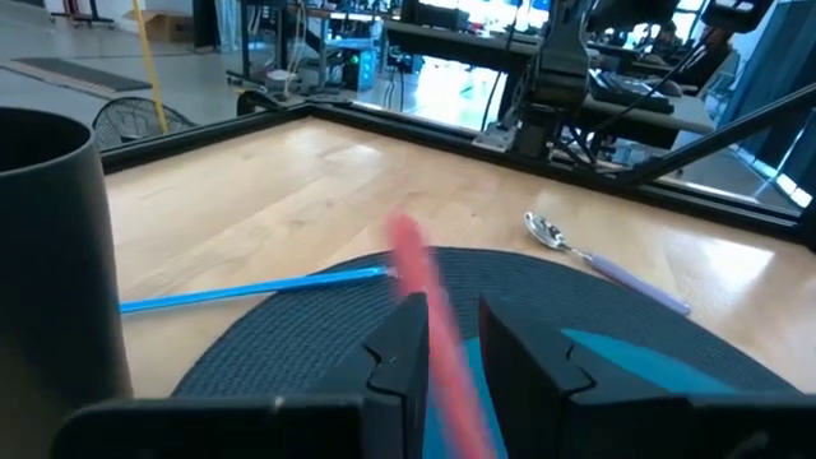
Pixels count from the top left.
<question>If someone blew on the lavender handle from the side facing away from the middle of the photo, which way would it drift in the image, right or left?
(A) right
(B) left</question>
<answer>(B)</answer>
<question>The lavender handle would fall on which page of a book spread, left or right, if the image is printed mirrored?
(A) right
(B) left</question>
<answer>(B)</answer>
